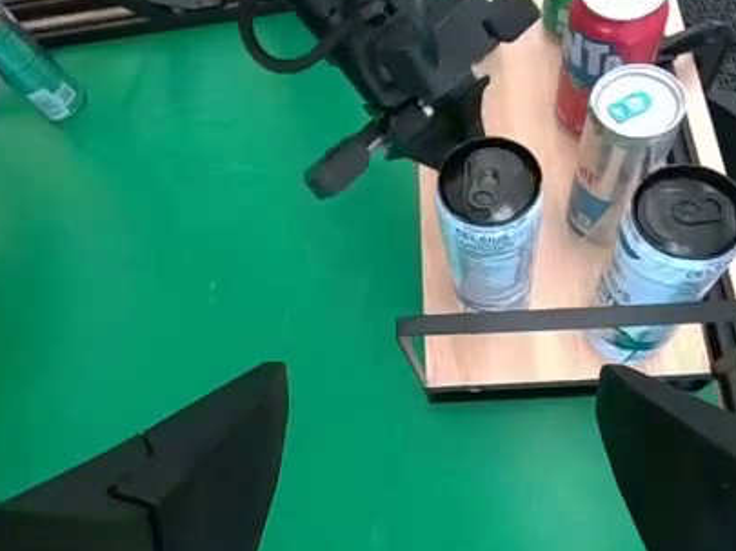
[request] OK, so which way does the red can at <620, 10> need to be slid to line up with the gripper, left or right in this view?
[reply] left
[request] The red can at <620, 10> is the target. Which way does the slim blue-and-silver can at <489, 197> have to move in the image to reach it, right or left?
[reply] right
[request] left or right: which way does the slim blue-and-silver can at <489, 197> go to reach the tall silver beverage can at <640, 93>?
[reply] right
